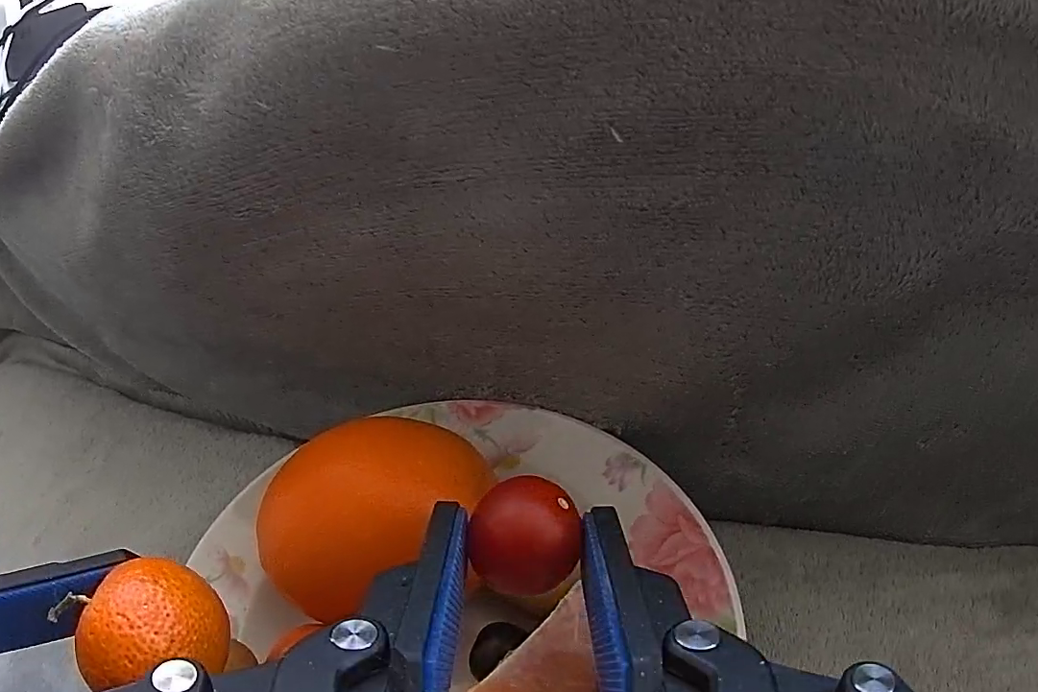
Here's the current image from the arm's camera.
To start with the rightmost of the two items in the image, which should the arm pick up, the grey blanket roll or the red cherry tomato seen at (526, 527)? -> the grey blanket roll
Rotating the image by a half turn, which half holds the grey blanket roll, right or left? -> left
